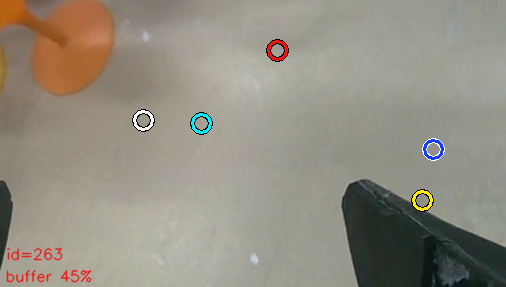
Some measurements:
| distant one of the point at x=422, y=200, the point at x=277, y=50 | The point at x=277, y=50. |
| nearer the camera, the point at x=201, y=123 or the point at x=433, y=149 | The point at x=433, y=149. |
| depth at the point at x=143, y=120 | 0.357 metres. |
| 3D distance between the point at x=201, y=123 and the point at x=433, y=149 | 0.130 metres. |
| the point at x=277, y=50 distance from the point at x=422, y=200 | 0.116 metres. |
